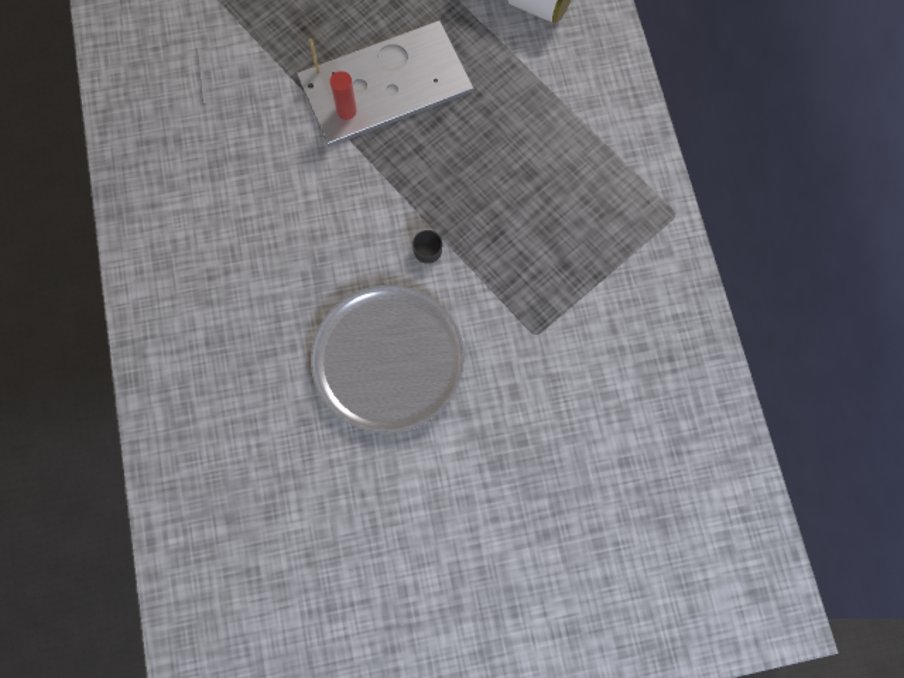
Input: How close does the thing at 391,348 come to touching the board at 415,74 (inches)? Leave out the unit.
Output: 7.0
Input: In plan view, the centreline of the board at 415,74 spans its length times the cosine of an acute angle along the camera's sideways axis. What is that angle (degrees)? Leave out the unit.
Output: 24
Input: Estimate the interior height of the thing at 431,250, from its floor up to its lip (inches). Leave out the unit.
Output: 0.6
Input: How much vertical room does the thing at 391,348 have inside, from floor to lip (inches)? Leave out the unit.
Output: 0.4
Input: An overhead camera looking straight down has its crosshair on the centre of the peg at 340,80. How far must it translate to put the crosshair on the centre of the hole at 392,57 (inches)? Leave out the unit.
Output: 3.3
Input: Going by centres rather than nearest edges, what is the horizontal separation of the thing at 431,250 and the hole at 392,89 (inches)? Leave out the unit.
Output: 7.7
